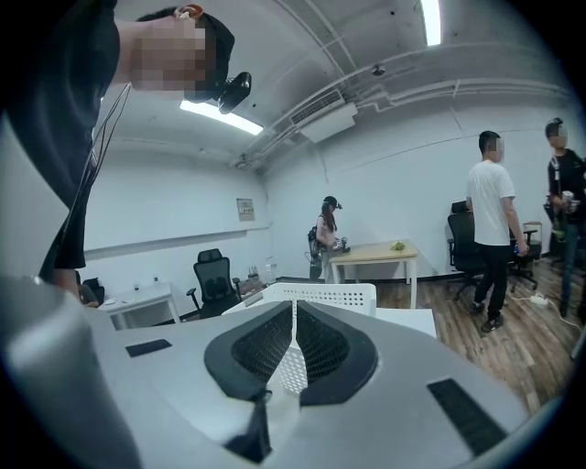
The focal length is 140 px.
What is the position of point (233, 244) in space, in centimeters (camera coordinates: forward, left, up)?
(291.7, 131.6, -22.4)

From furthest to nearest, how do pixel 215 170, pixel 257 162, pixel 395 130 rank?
pixel 257 162 > pixel 215 170 > pixel 395 130

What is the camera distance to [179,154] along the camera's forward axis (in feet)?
6.81

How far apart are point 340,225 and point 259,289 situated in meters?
2.17

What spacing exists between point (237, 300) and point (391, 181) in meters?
2.92

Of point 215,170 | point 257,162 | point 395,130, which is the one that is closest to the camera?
point 395,130

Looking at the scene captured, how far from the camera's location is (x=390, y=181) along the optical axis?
194.3 cm

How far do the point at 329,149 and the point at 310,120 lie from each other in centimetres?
77.2

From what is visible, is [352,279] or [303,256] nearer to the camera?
[352,279]

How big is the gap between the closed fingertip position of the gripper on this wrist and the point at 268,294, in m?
0.41

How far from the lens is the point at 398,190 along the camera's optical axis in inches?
74.09

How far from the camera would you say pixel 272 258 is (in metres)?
3.69

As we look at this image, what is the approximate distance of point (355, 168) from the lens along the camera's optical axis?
2259 millimetres

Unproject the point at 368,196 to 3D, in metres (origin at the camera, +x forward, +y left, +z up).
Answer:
(2.198, -1.295, 0.650)

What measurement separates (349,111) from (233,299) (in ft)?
10.62

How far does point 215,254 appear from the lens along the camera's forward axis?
1863 mm

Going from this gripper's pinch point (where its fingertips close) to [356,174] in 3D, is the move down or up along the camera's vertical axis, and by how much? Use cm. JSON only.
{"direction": "up", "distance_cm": 112.3}

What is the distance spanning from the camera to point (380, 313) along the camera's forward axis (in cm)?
50.0

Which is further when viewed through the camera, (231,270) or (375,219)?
(231,270)

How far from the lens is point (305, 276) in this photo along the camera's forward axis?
10.513ft

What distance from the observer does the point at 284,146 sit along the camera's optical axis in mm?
3008

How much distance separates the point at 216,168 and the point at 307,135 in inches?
80.78

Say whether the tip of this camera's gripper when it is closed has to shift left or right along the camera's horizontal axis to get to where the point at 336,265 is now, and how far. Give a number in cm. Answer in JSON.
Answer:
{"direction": "right", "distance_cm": 54.4}

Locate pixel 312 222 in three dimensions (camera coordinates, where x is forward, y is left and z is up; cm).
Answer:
(292.6, -40.3, 25.1)

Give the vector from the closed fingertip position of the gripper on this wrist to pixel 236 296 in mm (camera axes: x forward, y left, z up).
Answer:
(1680, 797, -827)

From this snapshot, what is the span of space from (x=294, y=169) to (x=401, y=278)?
3086mm

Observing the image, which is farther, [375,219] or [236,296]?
[375,219]
